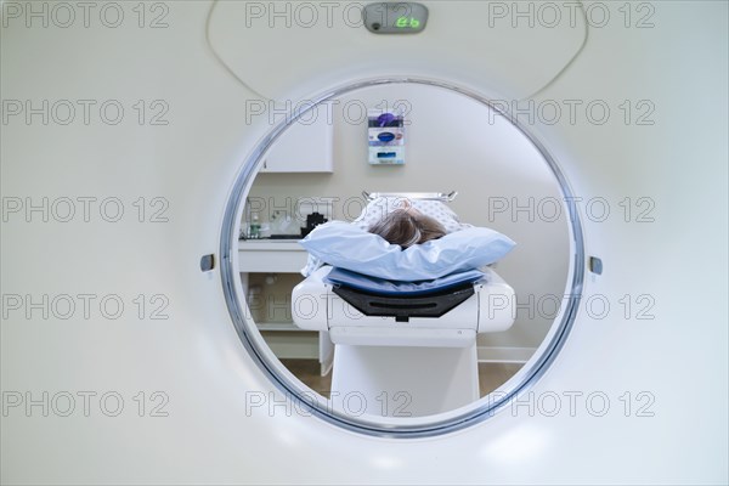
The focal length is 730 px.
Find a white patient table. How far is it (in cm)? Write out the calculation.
Pixel: (403, 344)
Edge pixels: (299, 327), (510, 325)
Apparent size = sqrt((510 - 299)**2 + (327 - 325)**2) = 211 px
True size ~ 64.7 cm
Depth = focal length * true size / apparent size = 730 * 64.7 / 211 = 223.8 cm
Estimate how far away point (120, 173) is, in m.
1.539
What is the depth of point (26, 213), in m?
1.545
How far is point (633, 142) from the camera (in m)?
1.504
